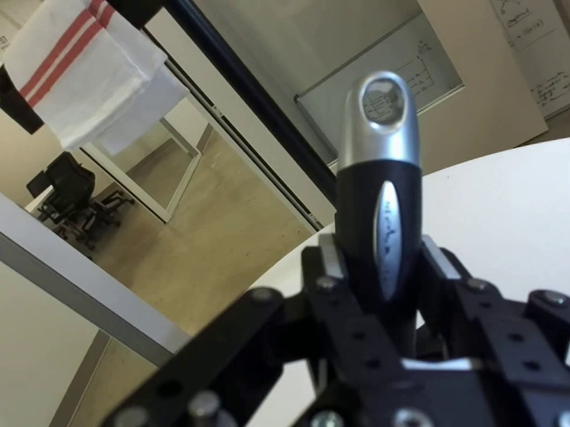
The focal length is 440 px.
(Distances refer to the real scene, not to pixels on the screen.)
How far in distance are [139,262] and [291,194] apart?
2.06 meters

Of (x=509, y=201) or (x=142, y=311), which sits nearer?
(x=509, y=201)

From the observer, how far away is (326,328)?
4.02 inches

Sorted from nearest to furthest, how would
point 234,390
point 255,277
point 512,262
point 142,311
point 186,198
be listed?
1. point 234,390
2. point 512,262
3. point 142,311
4. point 255,277
5. point 186,198

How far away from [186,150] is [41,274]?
3647 mm

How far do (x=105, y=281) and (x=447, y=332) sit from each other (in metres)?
0.86

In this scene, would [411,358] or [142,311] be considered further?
[142,311]

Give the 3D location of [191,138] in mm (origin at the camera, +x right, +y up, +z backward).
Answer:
(-929, 748, -4350)

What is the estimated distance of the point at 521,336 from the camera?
0.10m

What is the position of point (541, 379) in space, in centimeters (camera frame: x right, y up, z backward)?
(5.0, -3.3, -8.5)

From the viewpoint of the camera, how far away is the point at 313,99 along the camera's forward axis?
1800mm

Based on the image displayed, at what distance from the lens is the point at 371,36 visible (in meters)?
1.60

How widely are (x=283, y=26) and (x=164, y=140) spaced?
315.0cm

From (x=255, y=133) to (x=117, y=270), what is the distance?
2.49 metres

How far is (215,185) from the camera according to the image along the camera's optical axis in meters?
3.66

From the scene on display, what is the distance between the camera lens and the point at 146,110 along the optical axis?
0.57 m

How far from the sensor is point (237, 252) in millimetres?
2529

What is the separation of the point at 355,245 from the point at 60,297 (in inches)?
33.72

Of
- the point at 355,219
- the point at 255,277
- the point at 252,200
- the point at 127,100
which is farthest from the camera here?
the point at 252,200

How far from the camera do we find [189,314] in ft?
7.88

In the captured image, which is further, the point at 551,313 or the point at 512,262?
the point at 512,262

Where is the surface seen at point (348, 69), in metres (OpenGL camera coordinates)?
(0.247, 0.558, -1.684)

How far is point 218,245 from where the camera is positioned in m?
2.77
